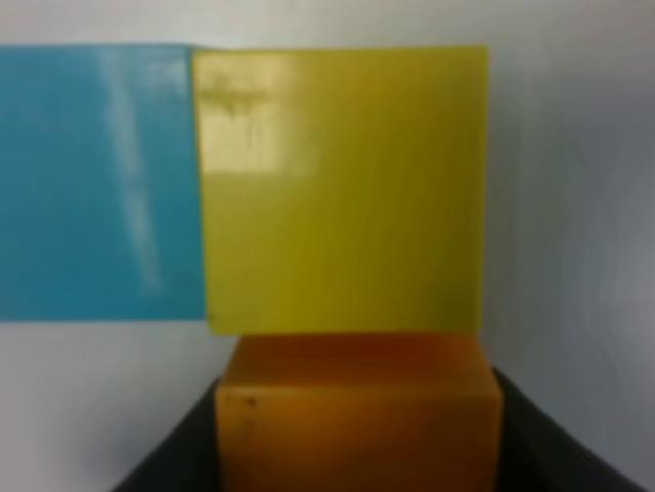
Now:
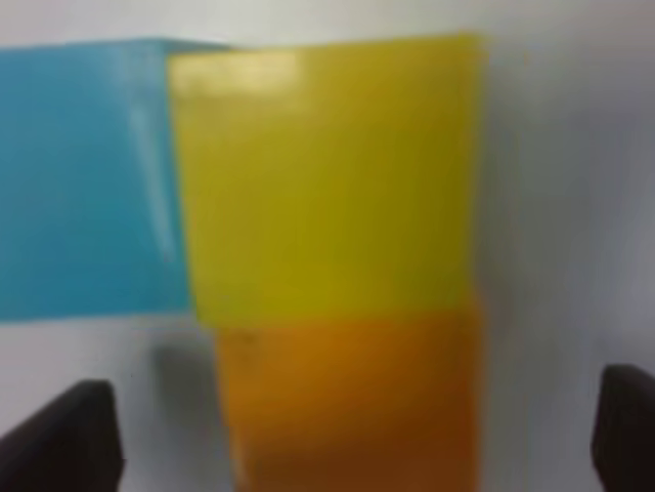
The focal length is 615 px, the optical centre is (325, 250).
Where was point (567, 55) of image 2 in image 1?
[616, 123]
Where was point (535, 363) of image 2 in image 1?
[548, 412]
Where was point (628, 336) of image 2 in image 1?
[639, 395]
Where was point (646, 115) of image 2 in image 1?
out of view
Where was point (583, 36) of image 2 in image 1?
[634, 106]
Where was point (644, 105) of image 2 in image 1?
out of view
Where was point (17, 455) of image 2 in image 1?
on the gripper
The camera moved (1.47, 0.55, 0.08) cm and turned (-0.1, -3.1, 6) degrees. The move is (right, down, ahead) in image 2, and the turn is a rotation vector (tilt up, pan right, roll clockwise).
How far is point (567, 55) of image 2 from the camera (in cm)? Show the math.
Match in image 1: (616, 123)
Lens distortion: small
With the camera's turn undone = (616, 123) rotated by (0.1, 3.1, -6) degrees = (642, 86)
Disparity in x = 642 - 567 = 75 px
Pixels from centre = 642 - 325 = 317 px
Depth = (focal length * move right - pixels from centre * move ahead) / disparity = (615 * 1.47 - 317 * 0.08) / 75 = (904.05 - 25.36) / 75 = 878.69 / 75 = 11.7 cm
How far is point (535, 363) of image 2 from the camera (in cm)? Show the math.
Match in image 1: (548, 412)
Lens distortion: small
With the camera's turn undone = (548, 412) rotated by (0.1, 3.1, -6) degrees = (602, 388)
Disparity in x = 602 - 535 = 67 px
Pixels from centre = 602 - 325 = 277 px
Depth = (focal length * move right - pixels from centre * move ahead) / disparity = (615 * 1.47 - 277 * 0.08) / 67 = (904.05 - 22.16) / 67 = 881.89 / 67 = 13.2 cm
